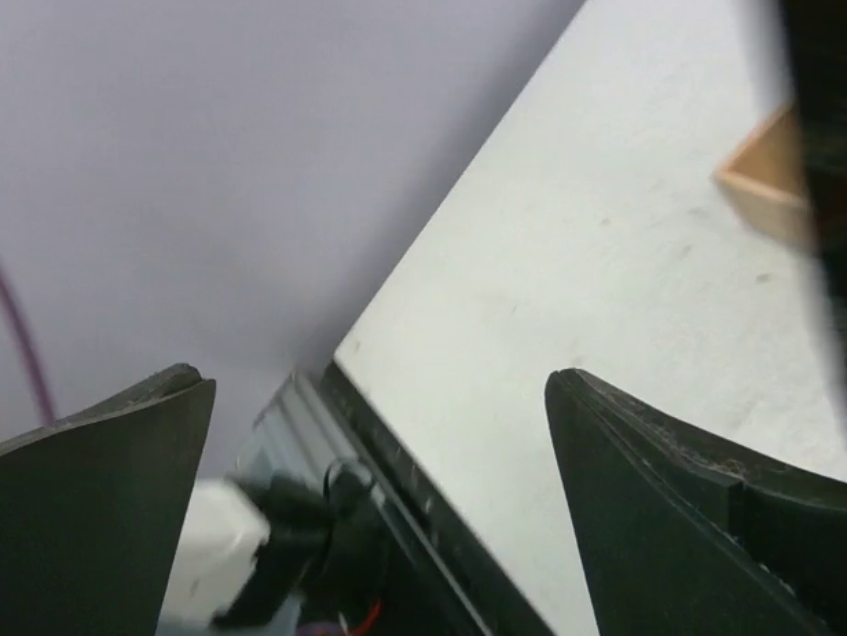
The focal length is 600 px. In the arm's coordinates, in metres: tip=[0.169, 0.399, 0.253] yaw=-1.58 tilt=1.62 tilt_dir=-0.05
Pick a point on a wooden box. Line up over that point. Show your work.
Wooden box: at (759, 175)
Where the gripper would land: (770, 602)
Offset right in the picture ≈ 0.096 m
Offset up in the picture ≈ 0.207 m
Picture right, in the arm's axes = (cos(yaw), sin(yaw)) = (cos(-1.58), sin(-1.58)) = (-0.009, -1.000)
Picture up, in the arm's axes = (-sin(yaw), cos(yaw)) = (1.000, -0.009)
Move = offset right * picture right + offset up * picture up = 0.096 * (-0.009, -1.000) + 0.207 * (1.000, -0.009) = (0.206, -0.098) m
Target = tip + move = (0.169, 0.399) + (0.206, -0.098) = (0.375, 0.301) m
Length of the move = sqrt(0.206^2 + (-0.098)^2) = 0.228 m
Lined up already (within 0.02 m)? 0.228 >= 0.02, so no
